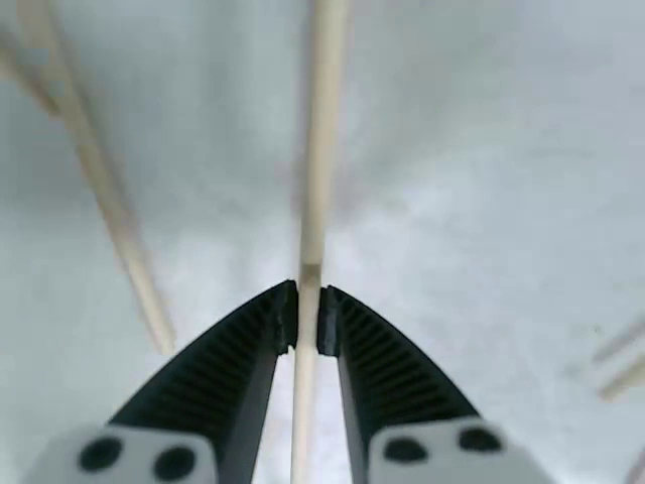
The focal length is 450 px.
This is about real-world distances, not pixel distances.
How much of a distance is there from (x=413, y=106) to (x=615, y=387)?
129 millimetres

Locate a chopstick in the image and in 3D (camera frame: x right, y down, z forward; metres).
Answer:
(323, 151), at (-0.002, -0.025, 0.126)

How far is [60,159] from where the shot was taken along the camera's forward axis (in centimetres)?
12.7

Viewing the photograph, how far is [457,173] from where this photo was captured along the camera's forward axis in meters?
0.129

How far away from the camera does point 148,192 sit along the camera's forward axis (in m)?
0.131

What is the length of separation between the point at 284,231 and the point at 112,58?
6.3 cm

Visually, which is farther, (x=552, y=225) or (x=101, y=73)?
(x=552, y=225)

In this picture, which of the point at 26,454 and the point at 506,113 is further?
the point at 26,454

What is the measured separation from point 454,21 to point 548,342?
109 millimetres

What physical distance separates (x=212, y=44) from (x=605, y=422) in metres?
0.189

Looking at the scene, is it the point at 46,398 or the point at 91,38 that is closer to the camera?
the point at 91,38

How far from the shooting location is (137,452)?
72 mm

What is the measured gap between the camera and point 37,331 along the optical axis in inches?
6.02

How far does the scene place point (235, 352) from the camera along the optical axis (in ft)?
0.334

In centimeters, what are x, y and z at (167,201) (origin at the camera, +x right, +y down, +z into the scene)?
(-4.8, -1.2, 13.3)

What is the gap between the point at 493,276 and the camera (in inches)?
5.70

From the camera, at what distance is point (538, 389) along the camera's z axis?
0.166 metres

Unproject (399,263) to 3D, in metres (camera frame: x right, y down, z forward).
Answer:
(0.022, 0.007, 0.143)
